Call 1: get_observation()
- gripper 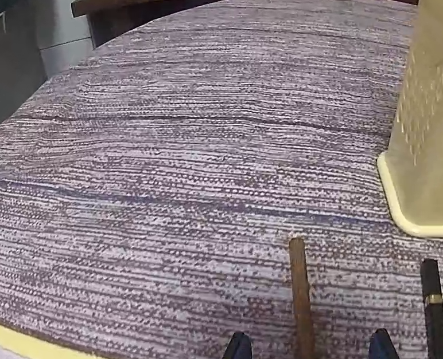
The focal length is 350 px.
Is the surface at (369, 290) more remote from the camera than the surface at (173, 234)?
no
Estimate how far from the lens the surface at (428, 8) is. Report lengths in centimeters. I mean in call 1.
Approximately 11.7cm.
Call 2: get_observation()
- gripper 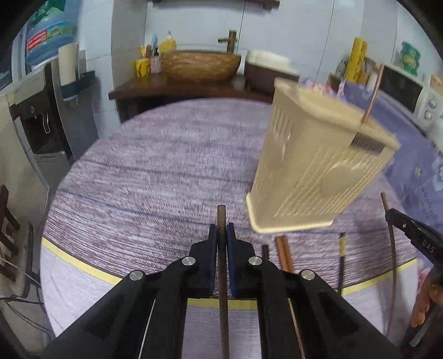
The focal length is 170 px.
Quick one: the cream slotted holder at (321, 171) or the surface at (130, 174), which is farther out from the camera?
The surface at (130, 174) is more distant.
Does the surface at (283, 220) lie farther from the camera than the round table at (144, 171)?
no
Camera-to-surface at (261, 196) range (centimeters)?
The depth is 18.2cm.
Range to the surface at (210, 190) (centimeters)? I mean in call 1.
Approximately 19.0cm.
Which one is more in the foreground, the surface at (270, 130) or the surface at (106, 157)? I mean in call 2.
That's the surface at (270, 130).
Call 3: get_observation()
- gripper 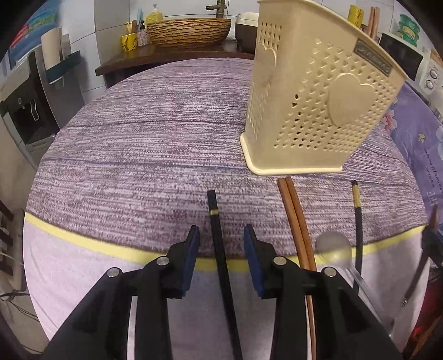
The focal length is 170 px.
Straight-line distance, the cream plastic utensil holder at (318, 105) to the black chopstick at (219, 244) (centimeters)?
The distance is about 12.9cm.
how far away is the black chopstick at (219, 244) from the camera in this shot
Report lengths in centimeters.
I'd say 12.6cm.
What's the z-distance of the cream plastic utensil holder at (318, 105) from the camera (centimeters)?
The camera is 9.9cm from the cream plastic utensil holder at (318, 105).
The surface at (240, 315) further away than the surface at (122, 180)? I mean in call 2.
no
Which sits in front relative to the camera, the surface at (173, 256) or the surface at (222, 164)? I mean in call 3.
That would be the surface at (173, 256).
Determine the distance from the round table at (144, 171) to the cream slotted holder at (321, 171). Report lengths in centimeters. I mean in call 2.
They're about 23.2cm apart.
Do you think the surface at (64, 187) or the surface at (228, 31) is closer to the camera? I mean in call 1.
The surface at (64, 187) is nearer.
